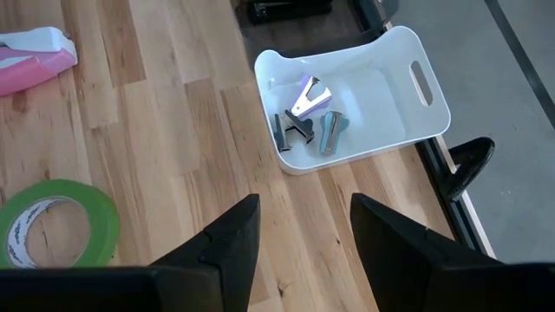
**Say whether the arm needs to shift left or right to align with the green tape roll.**
left

**The green tape roll — how far ahead of the fingertips along the approach axis (millimetres)?**
177

**How far to go forward till I'm level with the white bin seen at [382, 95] (millimetres)?**
297

**Is the gripper more to the left than the white bin is?**
Yes

